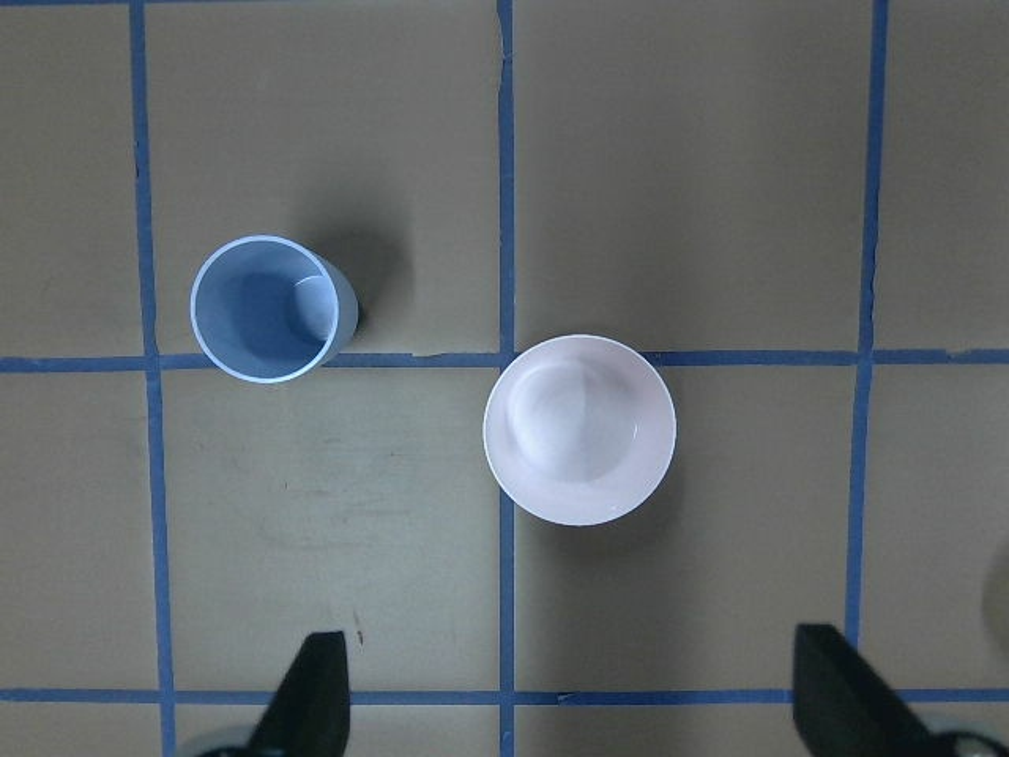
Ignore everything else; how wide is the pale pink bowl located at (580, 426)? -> about 12.0 cm
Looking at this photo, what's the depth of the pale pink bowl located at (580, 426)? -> about 49.1 cm
